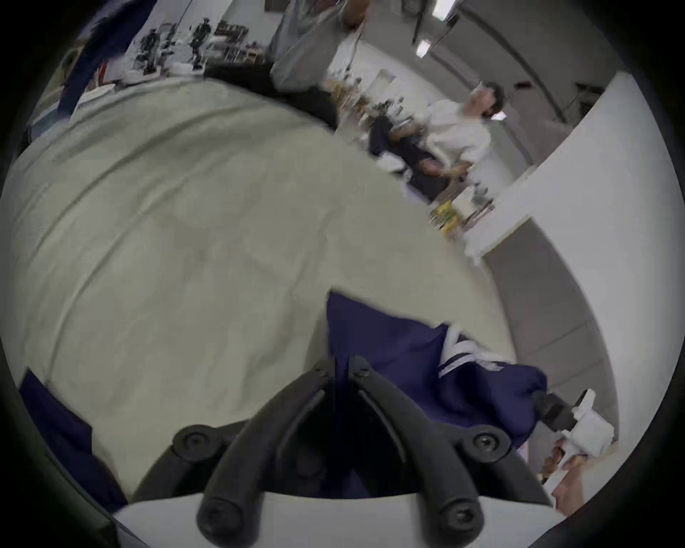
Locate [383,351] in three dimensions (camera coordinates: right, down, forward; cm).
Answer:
(3.8, 7.2, 18.0)

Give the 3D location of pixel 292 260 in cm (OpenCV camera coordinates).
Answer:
(-6.8, -1.9, 26.8)

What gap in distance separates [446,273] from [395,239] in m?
0.21

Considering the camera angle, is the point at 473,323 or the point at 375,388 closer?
the point at 375,388

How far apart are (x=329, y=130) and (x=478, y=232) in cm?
122.4

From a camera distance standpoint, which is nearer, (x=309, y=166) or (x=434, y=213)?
(x=309, y=166)

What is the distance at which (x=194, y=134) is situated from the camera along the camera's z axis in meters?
0.29

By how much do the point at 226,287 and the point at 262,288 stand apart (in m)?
0.04

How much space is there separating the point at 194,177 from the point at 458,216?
818 mm

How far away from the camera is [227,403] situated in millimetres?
142

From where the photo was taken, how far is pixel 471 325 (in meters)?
0.48

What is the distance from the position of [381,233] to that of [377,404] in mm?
406

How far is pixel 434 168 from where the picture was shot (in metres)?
1.02

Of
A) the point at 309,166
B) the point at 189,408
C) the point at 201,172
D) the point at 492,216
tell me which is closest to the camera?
the point at 189,408

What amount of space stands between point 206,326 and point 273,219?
0.597 ft

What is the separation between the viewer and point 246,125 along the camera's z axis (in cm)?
40.8

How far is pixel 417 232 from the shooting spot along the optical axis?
1.912ft

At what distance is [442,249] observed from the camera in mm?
636

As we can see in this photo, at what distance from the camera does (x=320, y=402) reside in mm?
76

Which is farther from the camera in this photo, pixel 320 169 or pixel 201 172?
pixel 320 169

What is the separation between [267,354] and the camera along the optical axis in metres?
0.19

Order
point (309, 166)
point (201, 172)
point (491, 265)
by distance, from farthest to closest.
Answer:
point (491, 265)
point (309, 166)
point (201, 172)

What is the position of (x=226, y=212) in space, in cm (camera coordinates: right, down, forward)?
(-16.3, -8.6, 24.4)
